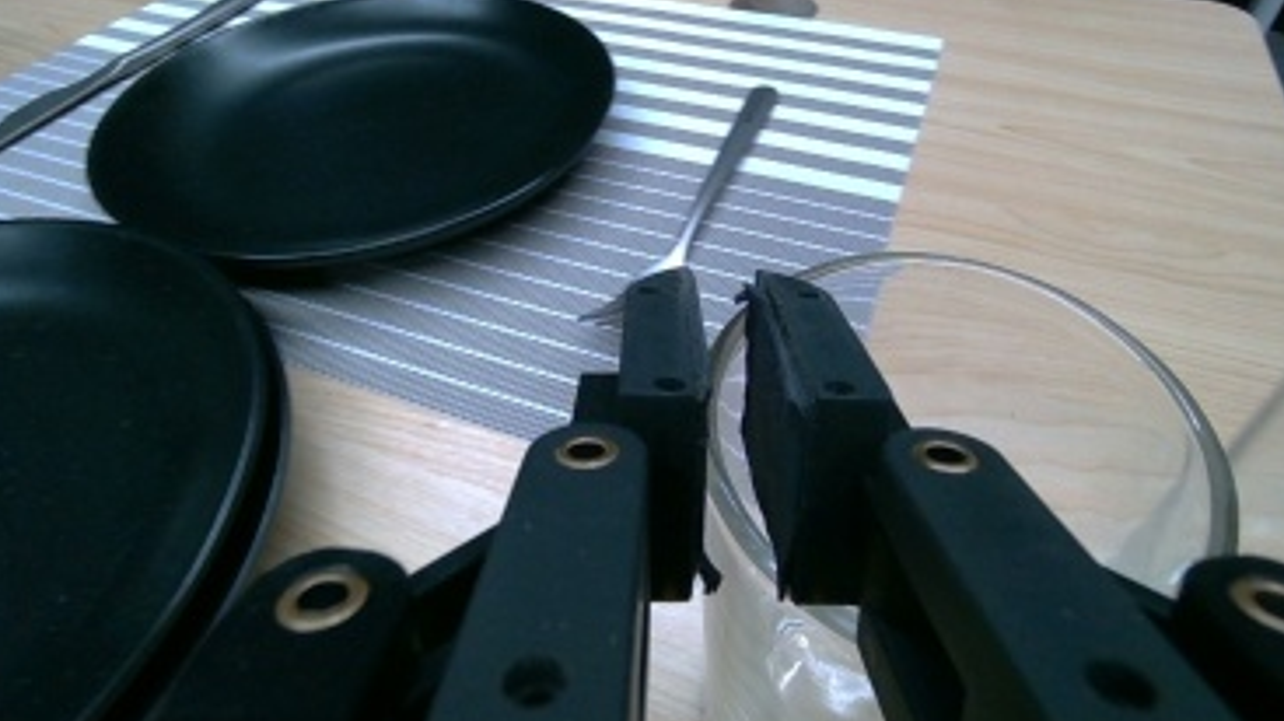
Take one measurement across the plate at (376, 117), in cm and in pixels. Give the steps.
Physical size ≈ 20.1 cm
Edge pixels: (89, 181), (614, 76)
Size in pixels = sqrt((614 - 89)^2 + (181 - 76)^2) = 535 px
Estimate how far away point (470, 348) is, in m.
0.250
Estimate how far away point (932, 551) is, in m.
0.063
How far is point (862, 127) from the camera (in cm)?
33.6
